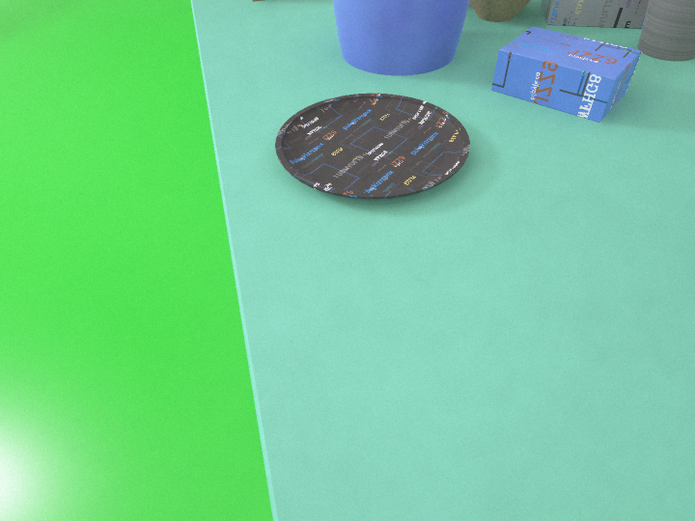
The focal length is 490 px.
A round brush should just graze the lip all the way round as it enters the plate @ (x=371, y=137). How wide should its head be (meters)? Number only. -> 0.135
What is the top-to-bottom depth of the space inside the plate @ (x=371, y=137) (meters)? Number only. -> 0.008
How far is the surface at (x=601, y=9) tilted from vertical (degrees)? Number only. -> 0
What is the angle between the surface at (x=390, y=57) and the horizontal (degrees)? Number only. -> 81
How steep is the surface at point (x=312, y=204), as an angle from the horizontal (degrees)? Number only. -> 0
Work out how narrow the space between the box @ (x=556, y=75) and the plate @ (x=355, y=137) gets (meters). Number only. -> 0.072
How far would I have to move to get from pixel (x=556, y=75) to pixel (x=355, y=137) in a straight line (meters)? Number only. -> 0.170
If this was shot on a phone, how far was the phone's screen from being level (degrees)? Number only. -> 45
